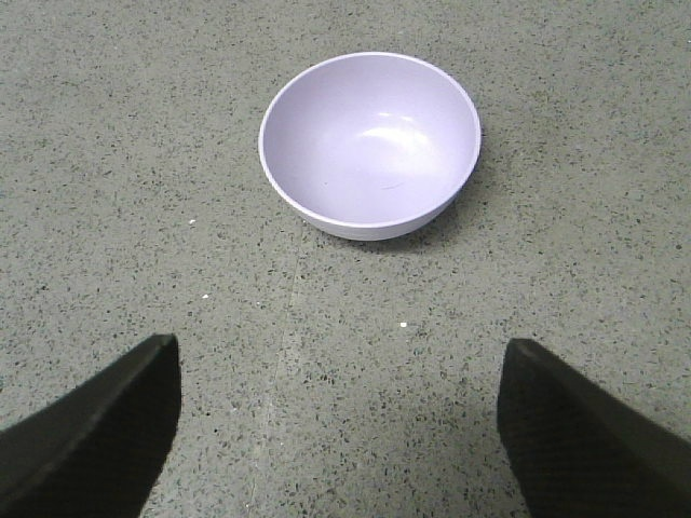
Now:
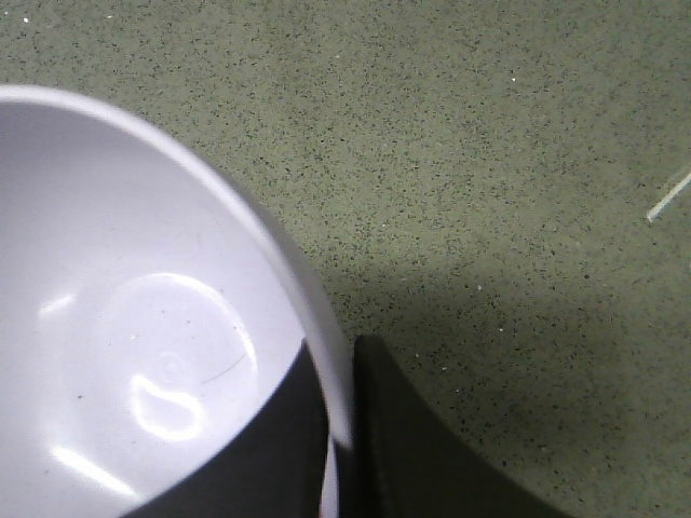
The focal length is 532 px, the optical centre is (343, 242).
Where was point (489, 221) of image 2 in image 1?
[565, 188]
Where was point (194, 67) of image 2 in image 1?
[256, 41]
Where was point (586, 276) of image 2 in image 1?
[678, 247]
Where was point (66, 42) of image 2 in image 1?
[133, 20]
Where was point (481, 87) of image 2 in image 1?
[551, 61]
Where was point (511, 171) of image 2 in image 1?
[587, 139]
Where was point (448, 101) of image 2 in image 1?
[517, 73]
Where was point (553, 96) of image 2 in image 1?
[630, 70]
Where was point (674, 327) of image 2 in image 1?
out of view
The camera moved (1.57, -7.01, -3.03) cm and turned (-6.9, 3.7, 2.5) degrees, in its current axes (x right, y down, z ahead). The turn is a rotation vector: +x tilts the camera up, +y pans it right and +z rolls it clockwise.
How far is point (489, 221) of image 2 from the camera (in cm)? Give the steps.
Match in image 1: (565, 188)
Lens distortion: small
Corrected for the turn = (565, 188) rotated by (6.9, -3.7, -2.5) degrees = (526, 115)
Parallax in y = 115 - 221 = -106 px
Pixels from centre = 115 - 242 = -127 px
Depth = (focal length * move down - pixels from centre * move ahead) / parallax = (532 * (-7.01) - (-127) * (-3.03)) / (-106) = (-3729.32 - 384.81) / (-106) = -4114.13 / (-106) = 38.8 cm
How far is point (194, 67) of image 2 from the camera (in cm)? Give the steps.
Match in image 1: (256, 41)
Lens distortion: small
Corrected for the turn = (256, 41) rotated by (6.9, -3.7, -2.5) degrees = (204, -34)
Parallax in y = -34 - 67 = -101 px
Pixels from centre = -34 - 242 = -276 px
Depth = (focal length * move down - pixels from centre * move ahead) / parallax = (532 * (-7.01) - (-276) * (-3.03)) / (-101) = (-3729.32 - 836.28) / (-101) = -4565.6 / (-101) = 45.2 cm
